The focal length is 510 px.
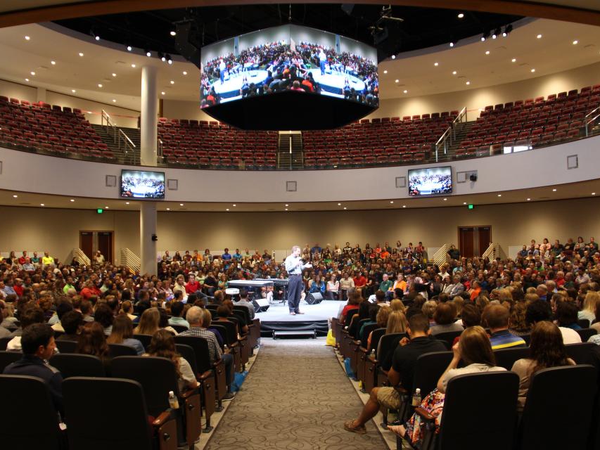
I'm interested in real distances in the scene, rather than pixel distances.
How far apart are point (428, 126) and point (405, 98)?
3.47 meters

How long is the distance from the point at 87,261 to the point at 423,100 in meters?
17.5

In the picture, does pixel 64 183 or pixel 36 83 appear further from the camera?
pixel 36 83

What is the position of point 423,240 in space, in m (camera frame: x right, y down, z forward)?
(5.67, 0.72, 23.36)

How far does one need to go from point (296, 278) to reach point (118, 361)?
26.9ft

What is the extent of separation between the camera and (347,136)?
23.2 meters

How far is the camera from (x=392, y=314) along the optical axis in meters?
5.25

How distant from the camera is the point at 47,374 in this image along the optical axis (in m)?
3.06

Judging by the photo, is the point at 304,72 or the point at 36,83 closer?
the point at 304,72

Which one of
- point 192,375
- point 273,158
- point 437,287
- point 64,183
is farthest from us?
point 273,158

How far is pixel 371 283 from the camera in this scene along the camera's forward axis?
1613 centimetres

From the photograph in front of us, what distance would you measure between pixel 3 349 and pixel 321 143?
19263mm

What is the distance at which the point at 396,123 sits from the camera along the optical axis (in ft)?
76.7

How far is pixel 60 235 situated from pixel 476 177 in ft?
57.4

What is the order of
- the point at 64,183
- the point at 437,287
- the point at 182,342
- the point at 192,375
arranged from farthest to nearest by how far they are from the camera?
the point at 64,183
the point at 437,287
the point at 182,342
the point at 192,375

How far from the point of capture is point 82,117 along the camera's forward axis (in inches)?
825

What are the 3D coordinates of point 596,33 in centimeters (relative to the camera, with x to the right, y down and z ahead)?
(975, -630, 1690)

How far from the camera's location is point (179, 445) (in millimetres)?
4113

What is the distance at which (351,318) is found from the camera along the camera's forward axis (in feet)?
26.5

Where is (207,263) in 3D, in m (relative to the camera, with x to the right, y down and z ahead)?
(-3.56, 1.48, 19.45)

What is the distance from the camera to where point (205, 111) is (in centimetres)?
1374

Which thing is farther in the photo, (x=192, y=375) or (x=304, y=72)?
(x=304, y=72)

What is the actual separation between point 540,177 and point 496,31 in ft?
16.0
